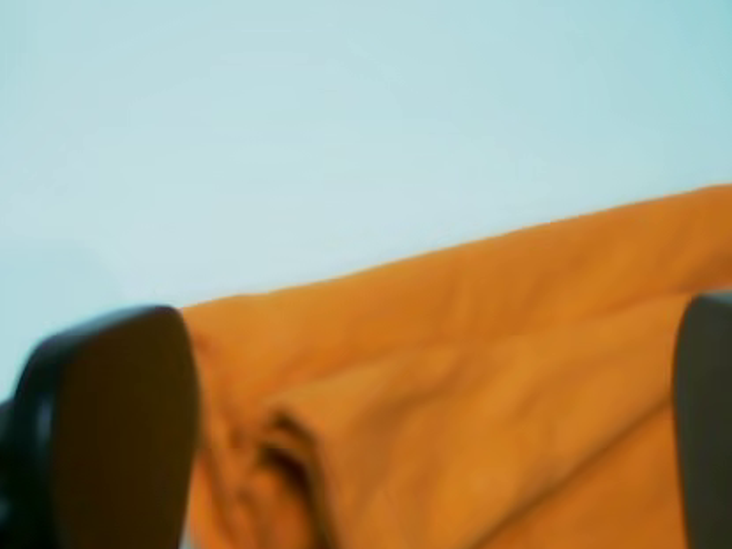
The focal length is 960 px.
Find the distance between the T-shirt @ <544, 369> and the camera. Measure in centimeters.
31.1 cm
